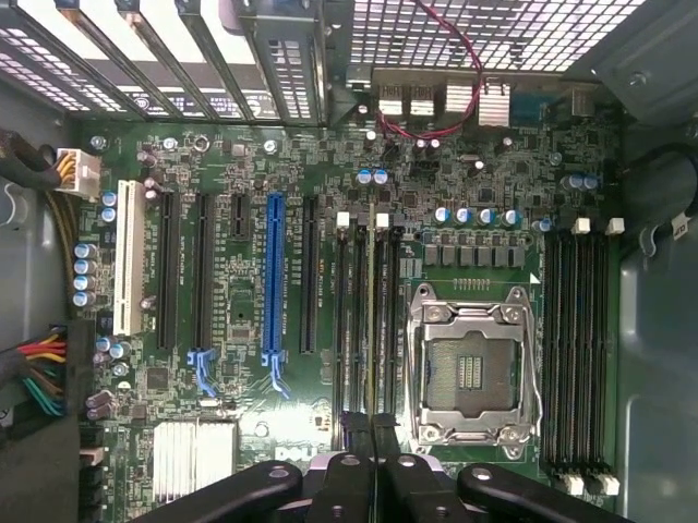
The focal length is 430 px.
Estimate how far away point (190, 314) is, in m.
0.252
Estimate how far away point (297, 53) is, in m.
0.170
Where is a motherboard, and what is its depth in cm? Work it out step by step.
Pixel: (291, 278)
Endpoints: (96, 322), (615, 308)
Span in the image = sqrt((615 - 96)^2 + (322 - 308)^2) = 519 px
True span: about 30.8 cm
Distance from the camera = focal length * true span / span in the image = 430 * 30.8 / 519 = 25.5 cm
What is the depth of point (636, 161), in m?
0.243
